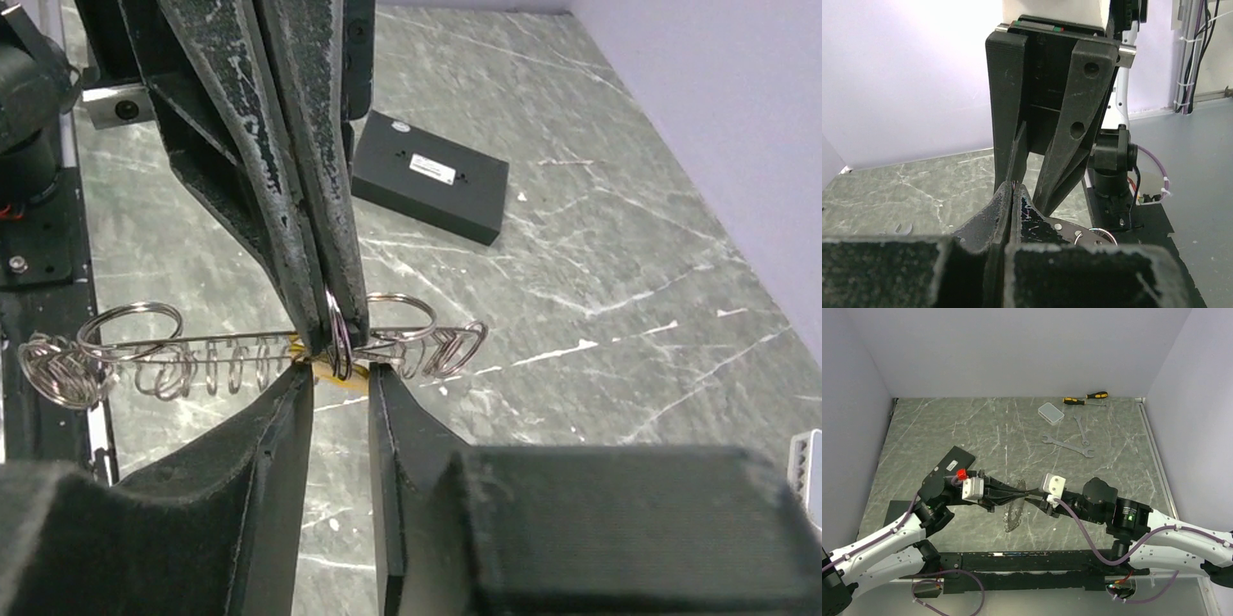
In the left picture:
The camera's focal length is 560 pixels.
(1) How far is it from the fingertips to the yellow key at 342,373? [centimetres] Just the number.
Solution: 2.4
